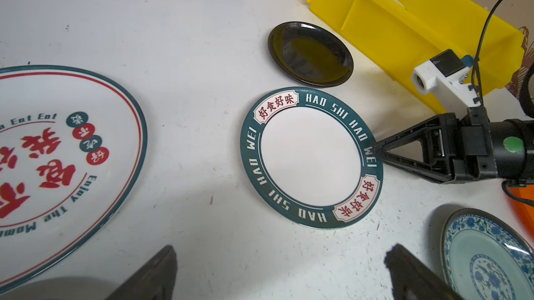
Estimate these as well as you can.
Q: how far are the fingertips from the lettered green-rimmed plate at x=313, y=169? 0.18 metres
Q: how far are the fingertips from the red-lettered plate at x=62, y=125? 0.26 metres
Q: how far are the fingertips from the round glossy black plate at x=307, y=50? 0.34 metres
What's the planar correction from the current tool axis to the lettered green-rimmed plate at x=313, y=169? 0.04 metres to the right / 0.07 metres down
